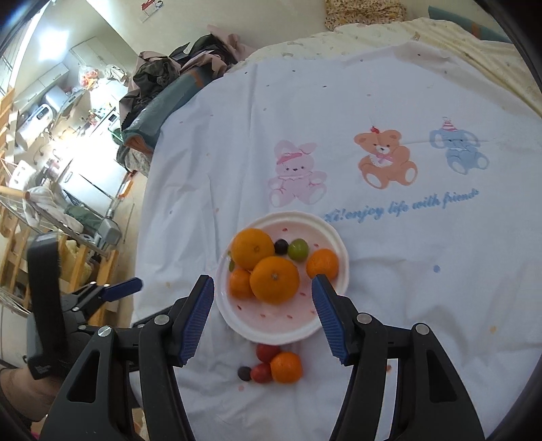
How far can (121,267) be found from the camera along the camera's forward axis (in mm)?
1379

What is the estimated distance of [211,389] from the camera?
231 mm

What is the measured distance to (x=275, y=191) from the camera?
1.212 feet

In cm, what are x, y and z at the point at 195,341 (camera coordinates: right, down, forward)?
(-3.0, 5.2, 8.0)

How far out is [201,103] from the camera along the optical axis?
572 mm

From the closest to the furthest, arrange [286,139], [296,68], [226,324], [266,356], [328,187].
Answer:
[266,356] → [226,324] → [328,187] → [286,139] → [296,68]

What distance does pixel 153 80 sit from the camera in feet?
1.96

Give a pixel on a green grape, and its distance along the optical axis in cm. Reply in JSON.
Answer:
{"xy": [298, 249], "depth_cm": 28.2}

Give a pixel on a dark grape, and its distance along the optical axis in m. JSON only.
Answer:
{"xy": [281, 246], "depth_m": 0.305}

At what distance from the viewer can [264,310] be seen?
277 millimetres

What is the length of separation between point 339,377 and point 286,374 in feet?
0.21

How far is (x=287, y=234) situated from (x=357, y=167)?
0.16 m

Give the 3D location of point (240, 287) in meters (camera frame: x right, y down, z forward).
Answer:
(-0.031, 0.085, 0.275)

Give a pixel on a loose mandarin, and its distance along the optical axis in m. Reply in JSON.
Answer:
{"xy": [286, 367], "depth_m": 0.198}

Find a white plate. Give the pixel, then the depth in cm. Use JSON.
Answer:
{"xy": [271, 319], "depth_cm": 26.6}

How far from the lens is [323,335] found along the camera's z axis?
22.3 cm

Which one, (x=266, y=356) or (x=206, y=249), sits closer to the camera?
(x=266, y=356)

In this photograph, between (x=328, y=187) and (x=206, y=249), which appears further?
(x=206, y=249)

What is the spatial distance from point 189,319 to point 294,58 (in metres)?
0.86

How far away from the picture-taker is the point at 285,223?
32.3cm

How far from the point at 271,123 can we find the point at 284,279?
1.197 feet
